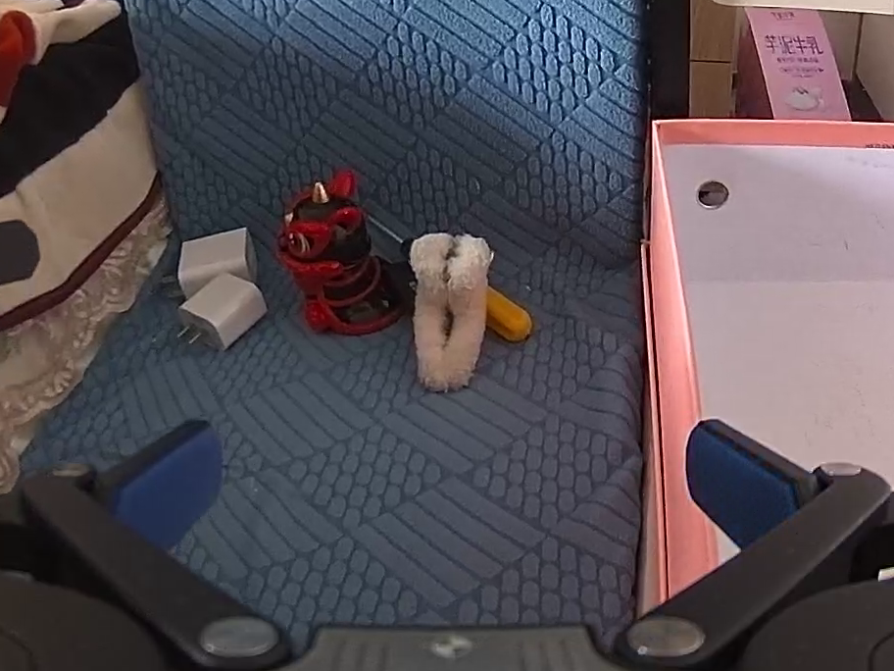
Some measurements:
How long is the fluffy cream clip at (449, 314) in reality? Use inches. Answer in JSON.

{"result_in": 3.5}

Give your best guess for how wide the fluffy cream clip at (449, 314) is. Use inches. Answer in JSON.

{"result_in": 1.7}

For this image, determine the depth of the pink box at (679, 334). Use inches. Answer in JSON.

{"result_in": 10.6}

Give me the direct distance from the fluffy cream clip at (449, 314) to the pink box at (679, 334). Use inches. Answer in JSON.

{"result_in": 7.2}

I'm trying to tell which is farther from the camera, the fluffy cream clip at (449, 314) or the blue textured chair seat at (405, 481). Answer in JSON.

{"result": "fluffy cream clip"}

